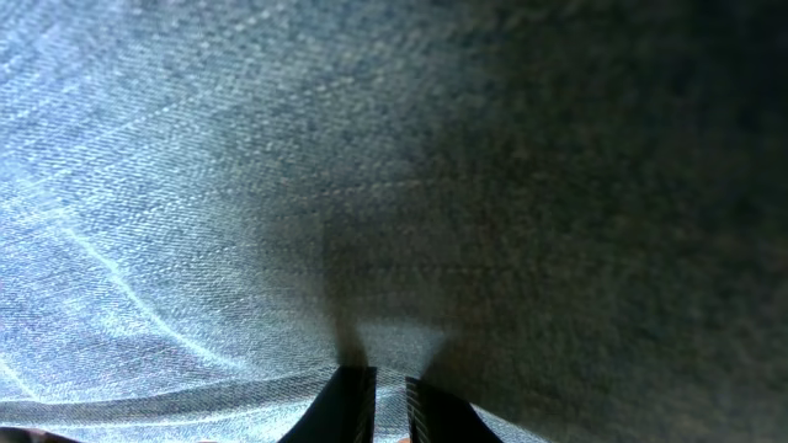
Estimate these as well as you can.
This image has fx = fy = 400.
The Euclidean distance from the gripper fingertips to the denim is 5.0 cm.
